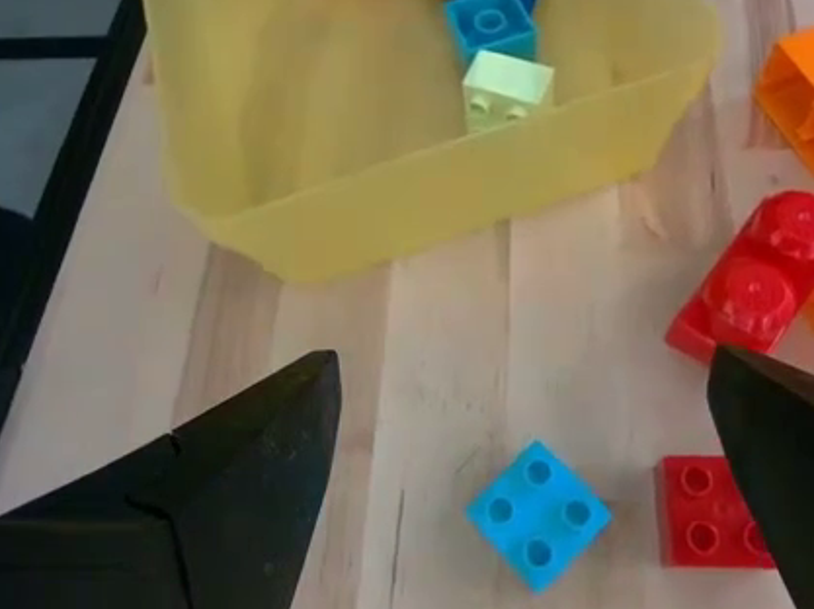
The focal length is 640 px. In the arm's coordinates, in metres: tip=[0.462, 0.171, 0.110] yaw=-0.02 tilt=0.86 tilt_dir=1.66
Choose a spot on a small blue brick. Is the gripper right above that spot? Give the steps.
Small blue brick: at (541, 516)
Where the gripper would land: (554, 482)
Gap right in the image ~ -0.005 m
Gap up in the image ~ -0.009 m
Image right, in the arm's axes = (cos(yaw), sin(yaw)) = (cos(-0.02), sin(-0.02)) = (1.000, -0.020)
Image up, in the arm's axes = (-sin(yaw), cos(yaw)) = (0.020, 1.000)
Move = gap right * image right + gap up * image up = -0.005 * (1.000, -0.020) + (-0.009) * (0.020, 1.000) = (-0.005, -0.009) m
Goal = tip + move = (0.462, 0.171) + (-0.005, -0.009) = (0.457, 0.162) m
Length of the move = sqrt((-0.005)**2 + (-0.009)**2) = 0.010 m
Lined up (within 0.02 m)? 0.010 < 0.02, so yes
